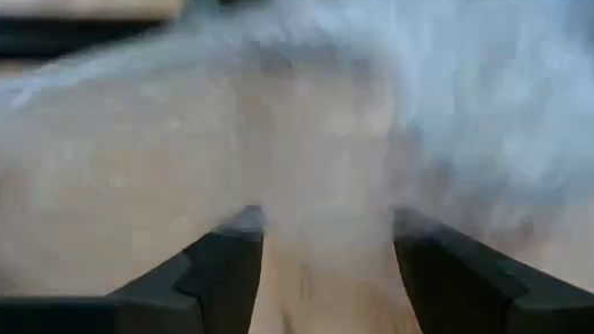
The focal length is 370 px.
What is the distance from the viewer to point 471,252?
2.94 inches

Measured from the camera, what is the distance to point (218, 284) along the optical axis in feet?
0.21

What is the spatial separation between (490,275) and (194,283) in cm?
5.2

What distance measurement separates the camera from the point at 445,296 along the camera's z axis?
77 mm

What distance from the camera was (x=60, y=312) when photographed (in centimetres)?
3.5

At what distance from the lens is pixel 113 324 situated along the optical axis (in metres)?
0.04

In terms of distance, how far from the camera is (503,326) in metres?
0.06

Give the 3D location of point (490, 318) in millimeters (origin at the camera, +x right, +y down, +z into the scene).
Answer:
(33, 26, 62)

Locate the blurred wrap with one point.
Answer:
(468, 121)

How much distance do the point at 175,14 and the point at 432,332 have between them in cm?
46.5

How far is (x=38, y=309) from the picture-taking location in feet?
0.11

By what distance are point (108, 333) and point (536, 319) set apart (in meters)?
0.06

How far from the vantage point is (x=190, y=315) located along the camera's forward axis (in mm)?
54

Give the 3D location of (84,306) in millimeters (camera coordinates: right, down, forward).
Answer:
(-20, 13, 35)

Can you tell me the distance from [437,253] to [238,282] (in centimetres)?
4.3
